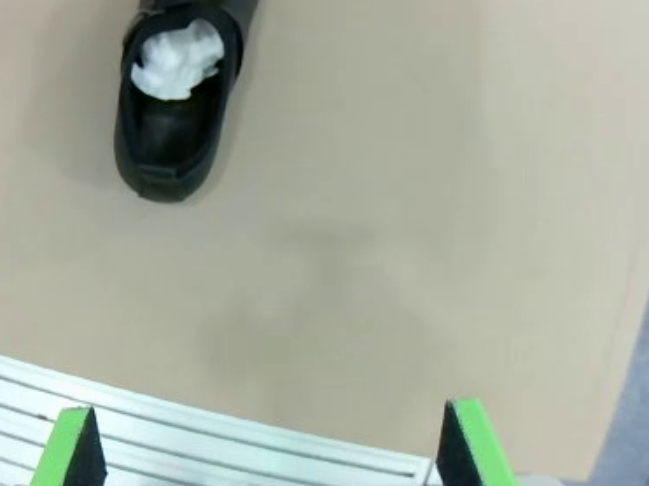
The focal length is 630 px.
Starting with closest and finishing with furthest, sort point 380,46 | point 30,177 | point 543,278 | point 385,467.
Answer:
point 30,177 < point 380,46 < point 543,278 < point 385,467

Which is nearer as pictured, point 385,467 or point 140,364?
point 140,364

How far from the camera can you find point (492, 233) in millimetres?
522

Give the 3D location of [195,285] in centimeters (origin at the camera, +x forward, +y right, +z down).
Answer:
(47.8, -9.8, 3.3)

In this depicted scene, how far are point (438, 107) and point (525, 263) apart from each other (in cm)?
15.1

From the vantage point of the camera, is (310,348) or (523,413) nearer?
(310,348)

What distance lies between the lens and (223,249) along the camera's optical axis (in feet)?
1.577

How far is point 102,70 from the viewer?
0.456 m

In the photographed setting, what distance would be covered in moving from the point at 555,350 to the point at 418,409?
0.136 m

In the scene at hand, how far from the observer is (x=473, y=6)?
0.509 m

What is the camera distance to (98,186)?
0.460 meters

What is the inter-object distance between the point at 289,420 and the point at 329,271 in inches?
4.87

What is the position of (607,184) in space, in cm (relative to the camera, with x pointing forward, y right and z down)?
(54.2, 26.0, -5.2)

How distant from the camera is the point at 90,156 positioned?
45.8 cm

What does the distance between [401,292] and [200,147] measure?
0.209 meters

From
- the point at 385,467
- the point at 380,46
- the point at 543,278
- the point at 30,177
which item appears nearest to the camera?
the point at 30,177

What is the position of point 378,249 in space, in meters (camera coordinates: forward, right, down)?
(0.504, 0.043, 0.005)

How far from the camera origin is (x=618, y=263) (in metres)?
0.548

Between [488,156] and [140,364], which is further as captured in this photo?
[488,156]

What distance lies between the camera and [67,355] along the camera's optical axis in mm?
461

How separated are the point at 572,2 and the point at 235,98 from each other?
323mm

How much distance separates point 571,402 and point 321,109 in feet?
1.133

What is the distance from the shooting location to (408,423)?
0.516m
